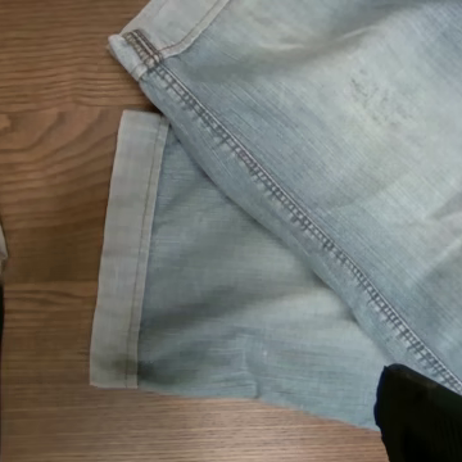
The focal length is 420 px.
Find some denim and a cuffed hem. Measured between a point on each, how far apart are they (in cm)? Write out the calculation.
Denim: at (380, 119), depth ≈ 29.6 cm
Cuffed hem: at (144, 127), depth ≈ 29.6 cm
Offset across the image ≈ 16.9 cm
Depth offset = 29.6 - 29.6 = 0.0 cm
Straight-line distance = sqrt(offset across the image^2 + depth offset^2) = sqrt(16.9^2 + 0.0^2) = 16.9 cm
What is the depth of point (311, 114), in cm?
29.6
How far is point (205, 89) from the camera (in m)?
0.294
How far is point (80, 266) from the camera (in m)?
0.306
